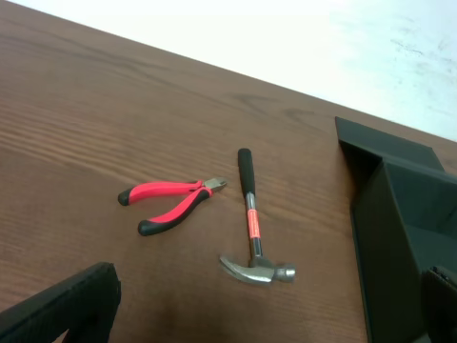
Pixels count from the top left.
Question: To place a caption next to the pliers near <202, 190> inside the gap between the pliers near <202, 190> and the gripper, should it sit to the left or right of the pliers near <202, 190>?
Answer: right

Question: If the screen darkens row by row starting at the bottom, which of the hammer near <263, 272> or the pliers near <202, 190> goes dark first?
Answer: the hammer

